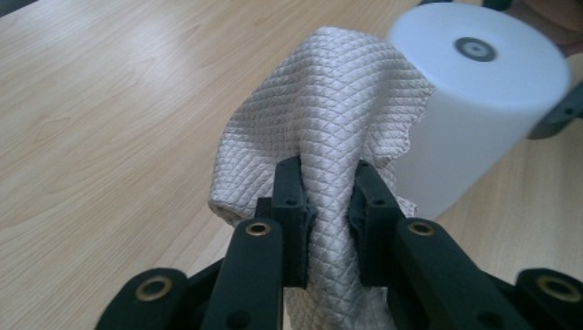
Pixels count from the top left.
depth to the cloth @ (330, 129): 8.0 centimetres
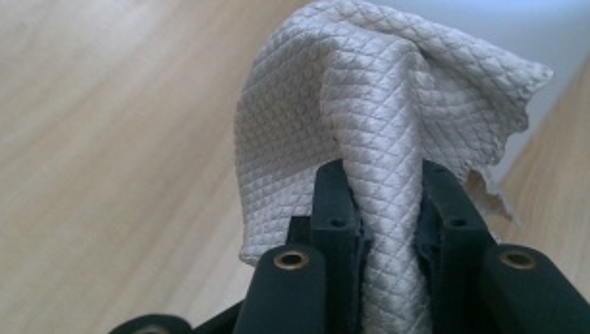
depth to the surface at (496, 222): 18.0 centimetres
